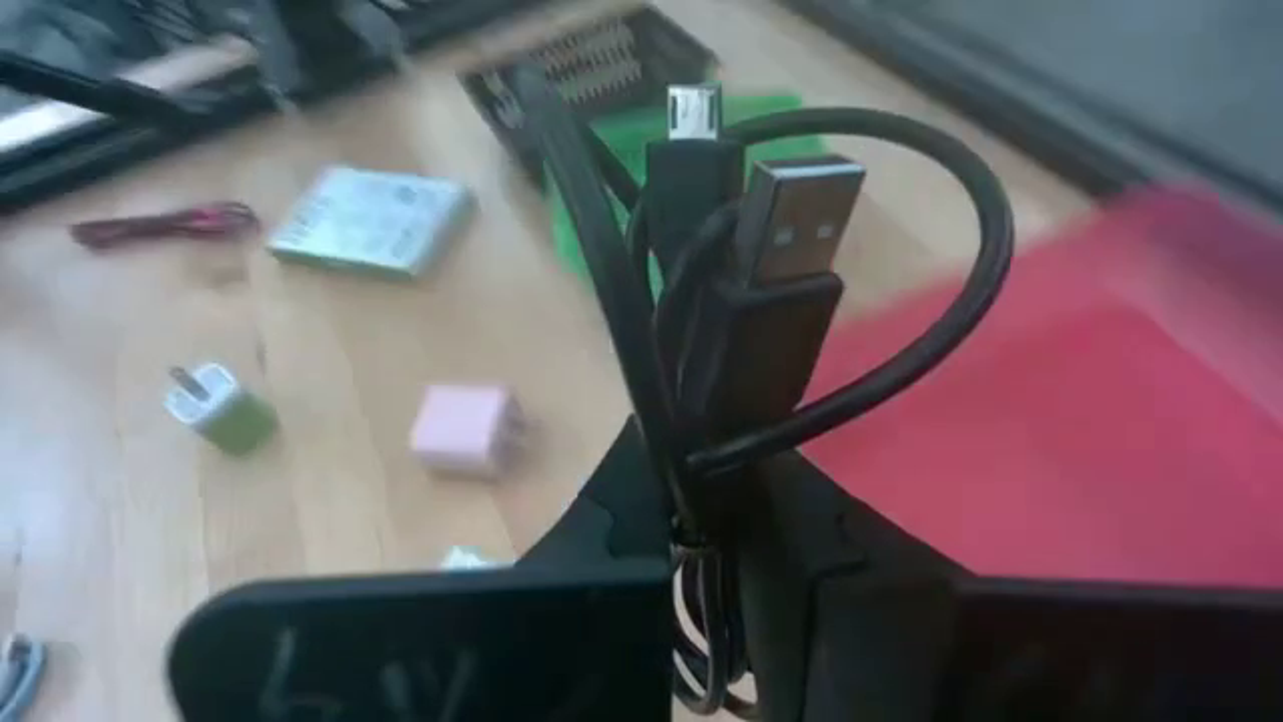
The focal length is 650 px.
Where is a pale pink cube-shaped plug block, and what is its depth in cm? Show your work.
Pixel: (466, 430)
Endpoints: (411, 430), (518, 430)
Span in the image = 518 − 411 = 107 px
Real span ≈ 5.2 cm
Distance from the camera = focal length × real span / span in the image = 650 × 5.2 / 107 = 31.6 cm
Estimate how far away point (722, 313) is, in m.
0.082
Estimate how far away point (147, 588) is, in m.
0.316
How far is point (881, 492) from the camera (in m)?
0.293
